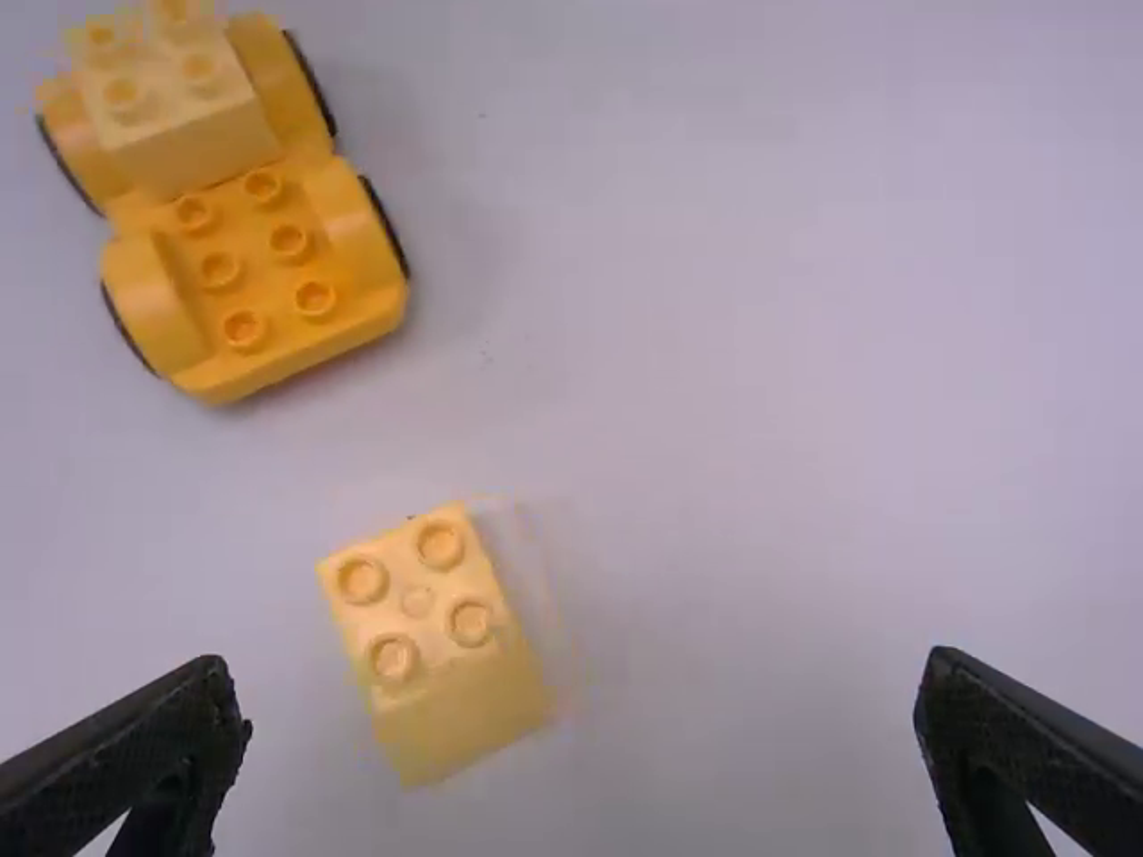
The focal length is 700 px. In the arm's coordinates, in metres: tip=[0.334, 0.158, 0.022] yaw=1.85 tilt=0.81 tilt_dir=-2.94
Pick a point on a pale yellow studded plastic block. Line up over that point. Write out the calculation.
Pale yellow studded plastic block: pixel (181, 134)
Spot straight below the gripper: (557, 695)
Offset right in the image ≈ -0.081 m
Offset up in the image ≈ 0.110 m
Image right, in the arm's axes = (cos(yaw), sin(yaw)) = (cos(1.85), sin(1.85)) = (-0.276, 0.961)
Image up, in the arm's axes = (-sin(yaw), cos(yaw)) = (-0.961, -0.276)
Move = offset right * image right + offset up * image up = -0.081 * (-0.276, 0.961) + 0.110 * (-0.961, -0.276) = (-0.083, -0.108) m
Target = tip + move = (0.334, 0.158) + (-0.083, -0.108) = (0.251, 0.050) m
Distance to move = sqrt((-0.083)^2 + (-0.108)^2) = 0.136 m
Lined up already (within 0.02 m)? 0.136 >= 0.02, so no
